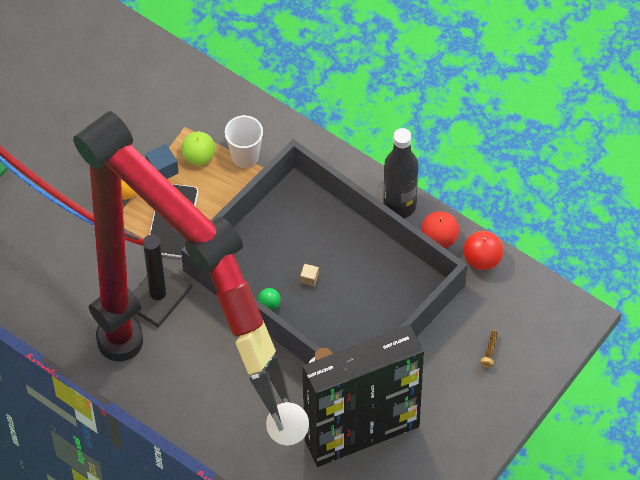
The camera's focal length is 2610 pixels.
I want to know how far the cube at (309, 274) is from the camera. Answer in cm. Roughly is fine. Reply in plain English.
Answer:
Approximately 458 centimeters.
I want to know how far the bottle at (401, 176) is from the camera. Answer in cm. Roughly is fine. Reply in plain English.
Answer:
Approximately 454 centimeters.
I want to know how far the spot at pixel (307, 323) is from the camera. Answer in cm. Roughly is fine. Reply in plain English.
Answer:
Approximately 456 centimeters.
